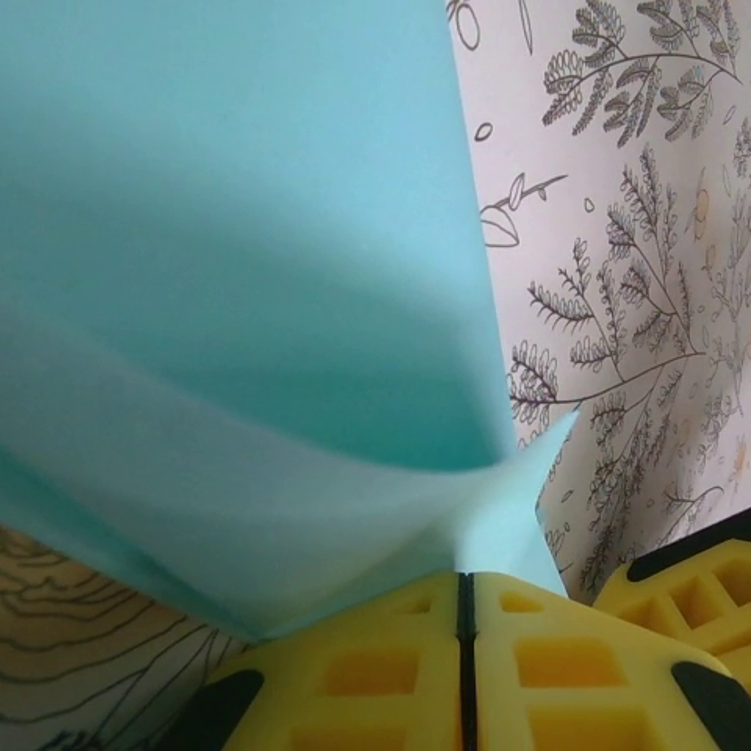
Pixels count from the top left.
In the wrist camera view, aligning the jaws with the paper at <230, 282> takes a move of 0.9 inches to the left and 2.1 inches up.
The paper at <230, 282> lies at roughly 2.3 inches from the camera.
